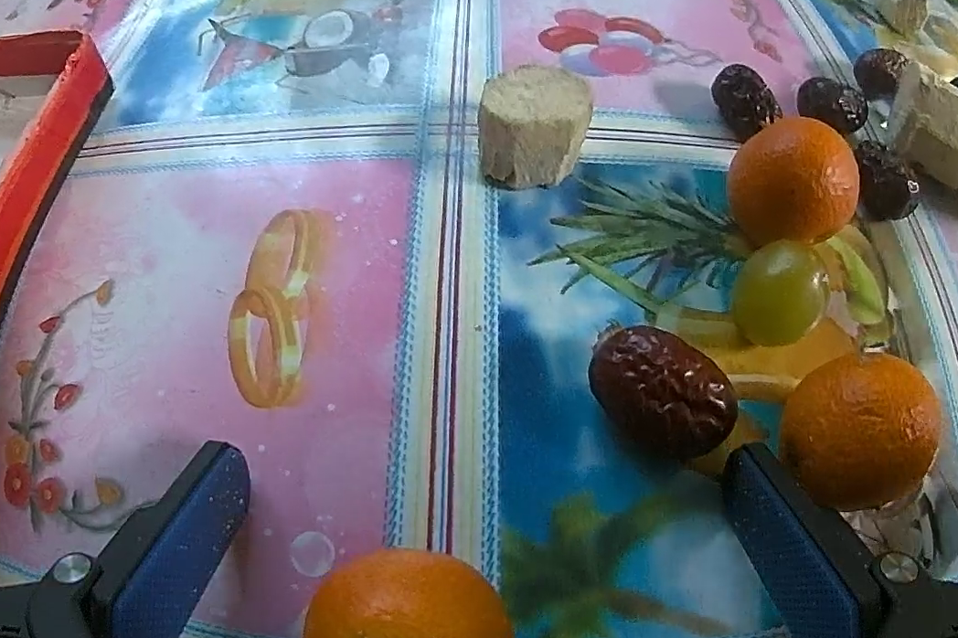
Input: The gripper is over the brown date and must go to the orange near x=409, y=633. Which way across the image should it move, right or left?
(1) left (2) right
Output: (1) left
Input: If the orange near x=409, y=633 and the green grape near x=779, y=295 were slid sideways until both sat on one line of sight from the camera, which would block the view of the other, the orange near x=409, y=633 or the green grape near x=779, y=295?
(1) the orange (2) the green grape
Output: (1) the orange
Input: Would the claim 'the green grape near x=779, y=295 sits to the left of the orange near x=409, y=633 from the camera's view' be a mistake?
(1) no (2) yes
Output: (2) yes
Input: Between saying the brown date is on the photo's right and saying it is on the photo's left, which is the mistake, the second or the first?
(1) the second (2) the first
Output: (1) the second
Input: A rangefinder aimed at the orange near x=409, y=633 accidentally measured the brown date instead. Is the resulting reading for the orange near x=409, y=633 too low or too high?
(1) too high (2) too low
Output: (1) too high
